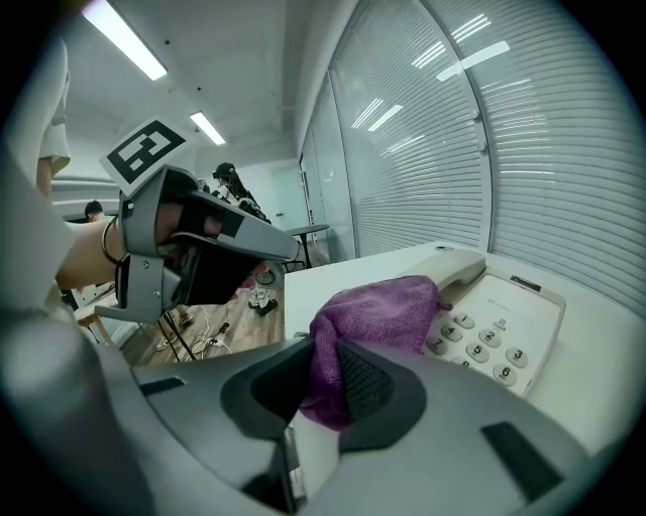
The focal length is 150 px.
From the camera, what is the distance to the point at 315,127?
1.83 meters

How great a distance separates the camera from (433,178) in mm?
504

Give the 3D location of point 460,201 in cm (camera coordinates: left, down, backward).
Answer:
(-48.4, -21.4, -41.8)

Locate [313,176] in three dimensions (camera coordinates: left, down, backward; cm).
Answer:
(21.9, -159.7, -267.5)

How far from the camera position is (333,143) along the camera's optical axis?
1.37m

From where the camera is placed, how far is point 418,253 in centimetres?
44.0

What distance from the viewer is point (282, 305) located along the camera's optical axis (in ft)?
5.87

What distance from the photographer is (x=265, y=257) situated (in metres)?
0.13

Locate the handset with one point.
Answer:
[459, 267]

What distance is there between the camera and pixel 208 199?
0.295ft

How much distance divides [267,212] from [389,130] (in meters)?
4.15

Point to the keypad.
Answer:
(485,344)

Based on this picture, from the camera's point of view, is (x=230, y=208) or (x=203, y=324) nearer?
(x=230, y=208)

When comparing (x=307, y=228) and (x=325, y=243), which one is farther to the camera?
(x=325, y=243)

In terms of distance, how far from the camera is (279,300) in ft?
6.20

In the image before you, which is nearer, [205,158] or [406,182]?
[406,182]

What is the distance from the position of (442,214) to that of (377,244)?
595mm

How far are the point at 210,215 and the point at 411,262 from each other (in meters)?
0.44

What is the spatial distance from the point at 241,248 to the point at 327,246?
2693 mm
